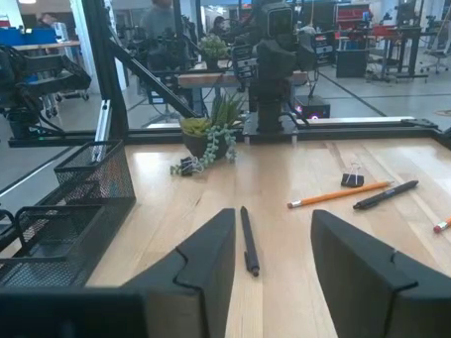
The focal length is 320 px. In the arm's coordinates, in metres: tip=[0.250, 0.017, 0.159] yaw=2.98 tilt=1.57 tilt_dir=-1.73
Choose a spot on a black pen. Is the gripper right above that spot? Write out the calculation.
Black pen: pixel (249, 241)
Spot straight below the gripper: below the image
Offset right in the image: about -0.010 m
Offset up in the image: about 0.238 m
Image right, in the arm's axes = (cos(yaw), sin(yaw)) = (cos(2.98), sin(2.98)) = (-0.987, 0.161)
Image up, in the arm's axes = (-sin(yaw), cos(yaw)) = (-0.161, -0.987)
Move = offset right * image right + offset up * image up = -0.010 * (-0.987, 0.161) + 0.238 * (-0.161, -0.987) = (-0.028, -0.237) m
Goal = tip + move = (0.250, 0.017) + (-0.028, -0.237) = (0.222, -0.220) m
Length of the move = sqrt((-0.028)^2 + (-0.237)^2) = 0.239 m
Lined up (within 0.02 m)? 0.239 >= 0.02, so no
